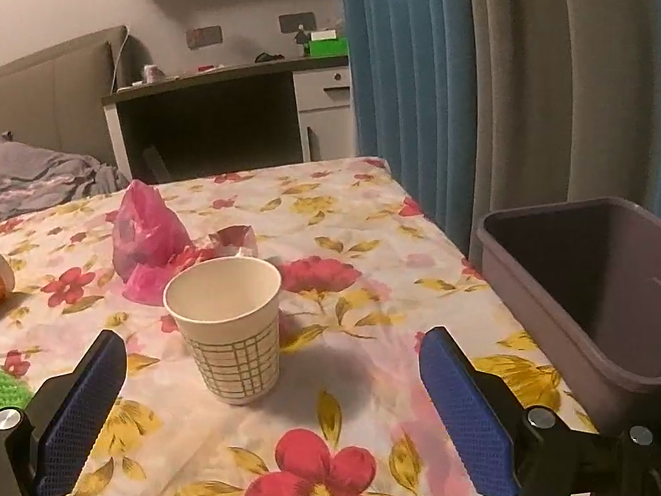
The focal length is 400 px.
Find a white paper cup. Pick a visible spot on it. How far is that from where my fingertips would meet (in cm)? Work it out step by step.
Where the fingertips would meet: at (273, 341), depth ≈ 12.9 cm
White paper cup: at (220, 303), depth ≈ 25.5 cm
Ahead = object depth - fingertip depth = 25.5 - 12.9 = 12.6 cm
Right of the fingertips ≈ -3.3 cm
Down from the fingertips ≈ 1.0 cm
Total distance = √(ahead² + right² + down²) = √(12.6² + (-3.3)² + 1.0²) = 13.1 cm
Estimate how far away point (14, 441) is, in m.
0.063
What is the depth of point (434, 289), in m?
0.323
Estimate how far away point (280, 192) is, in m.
0.590
